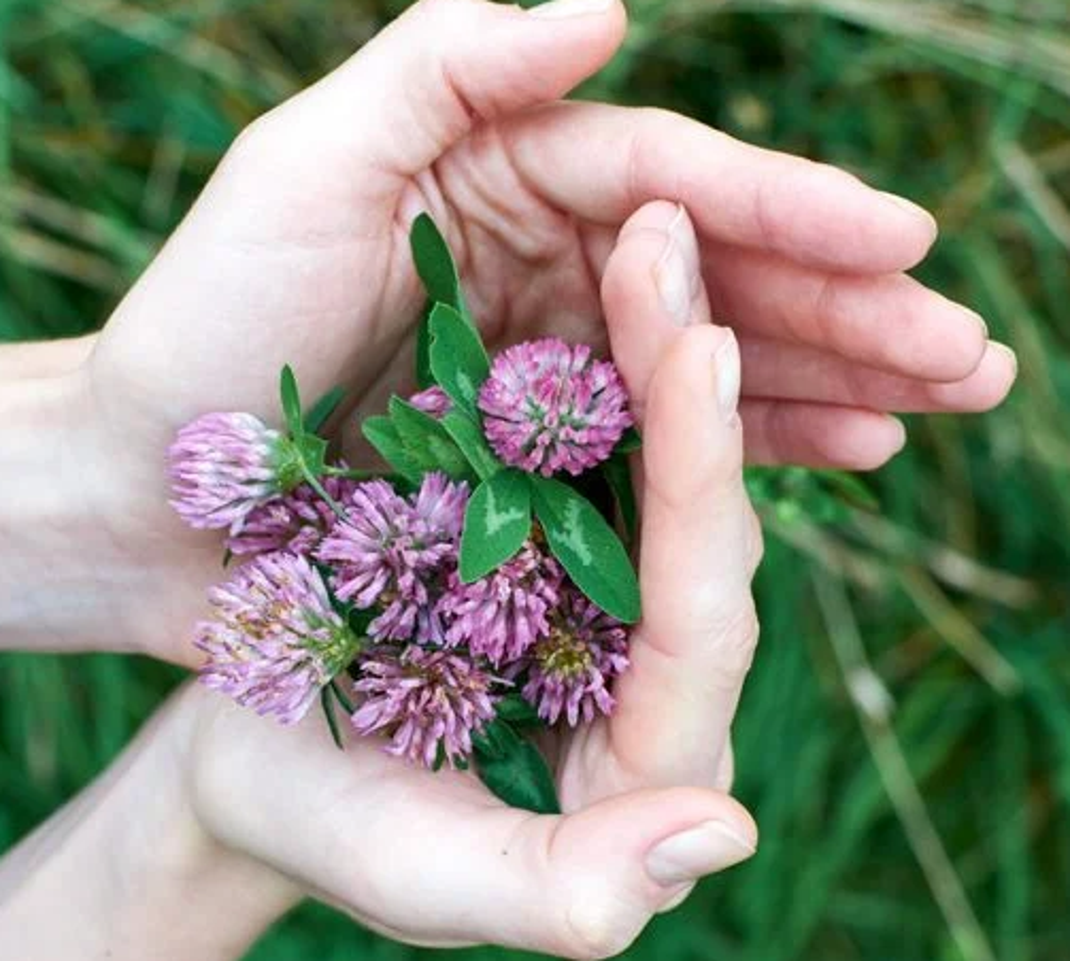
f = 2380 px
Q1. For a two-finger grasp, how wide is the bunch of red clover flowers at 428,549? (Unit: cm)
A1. 8.0 cm

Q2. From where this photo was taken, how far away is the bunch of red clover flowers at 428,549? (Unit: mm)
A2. 370 mm

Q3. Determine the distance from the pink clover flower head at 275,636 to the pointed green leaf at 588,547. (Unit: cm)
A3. 5.0 cm

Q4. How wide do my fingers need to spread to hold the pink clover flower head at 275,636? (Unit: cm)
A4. 2.5 cm

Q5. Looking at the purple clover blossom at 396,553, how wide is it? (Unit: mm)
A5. 27 mm

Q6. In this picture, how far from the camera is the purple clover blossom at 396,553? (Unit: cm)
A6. 36.9 cm

